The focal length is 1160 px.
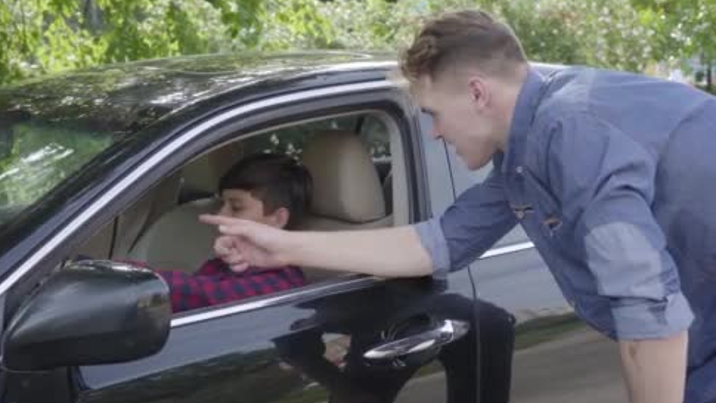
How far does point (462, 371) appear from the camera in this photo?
290cm

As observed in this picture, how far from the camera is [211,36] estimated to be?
9148 millimetres

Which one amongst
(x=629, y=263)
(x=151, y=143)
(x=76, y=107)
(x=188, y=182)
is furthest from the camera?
(x=188, y=182)

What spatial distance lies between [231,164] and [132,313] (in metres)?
1.41

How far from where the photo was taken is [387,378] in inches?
109

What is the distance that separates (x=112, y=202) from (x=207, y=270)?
2.31ft

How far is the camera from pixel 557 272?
2.42 m

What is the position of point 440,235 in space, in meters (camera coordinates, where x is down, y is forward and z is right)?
(0.08, 2.81, 0.20)

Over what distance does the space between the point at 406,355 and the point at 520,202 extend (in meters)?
0.56

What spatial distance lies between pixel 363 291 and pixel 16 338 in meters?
0.95

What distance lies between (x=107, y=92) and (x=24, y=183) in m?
0.37

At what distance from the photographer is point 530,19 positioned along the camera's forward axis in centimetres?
1175

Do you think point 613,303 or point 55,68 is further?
point 55,68

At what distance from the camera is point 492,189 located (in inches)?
110

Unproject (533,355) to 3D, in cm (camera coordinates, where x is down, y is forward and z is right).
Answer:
(40, 303, 46)

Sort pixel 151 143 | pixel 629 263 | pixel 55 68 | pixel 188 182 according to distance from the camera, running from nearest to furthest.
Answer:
1. pixel 629 263
2. pixel 151 143
3. pixel 188 182
4. pixel 55 68

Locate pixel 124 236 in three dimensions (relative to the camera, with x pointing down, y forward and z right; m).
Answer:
(0.11, 3.59, -0.72)

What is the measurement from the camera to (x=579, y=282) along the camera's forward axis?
2355 mm

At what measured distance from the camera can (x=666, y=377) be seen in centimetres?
214

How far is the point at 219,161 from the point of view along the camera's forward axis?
361 cm

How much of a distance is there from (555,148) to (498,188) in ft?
2.07

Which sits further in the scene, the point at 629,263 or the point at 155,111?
the point at 155,111

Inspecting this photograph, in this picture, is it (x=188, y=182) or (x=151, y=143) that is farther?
(x=188, y=182)
